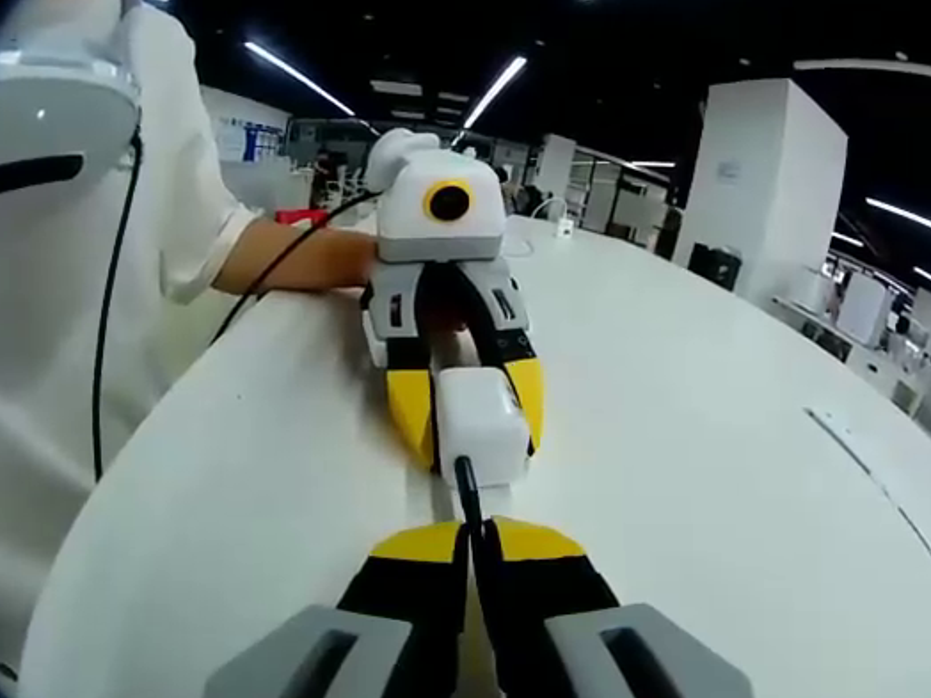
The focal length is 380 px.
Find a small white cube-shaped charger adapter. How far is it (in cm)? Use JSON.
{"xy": [480, 421], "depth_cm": 15.6}
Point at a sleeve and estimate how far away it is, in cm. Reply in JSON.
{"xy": [208, 219], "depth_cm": 29.0}
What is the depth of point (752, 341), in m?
0.513
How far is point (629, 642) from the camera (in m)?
0.050
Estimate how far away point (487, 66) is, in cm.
383.6
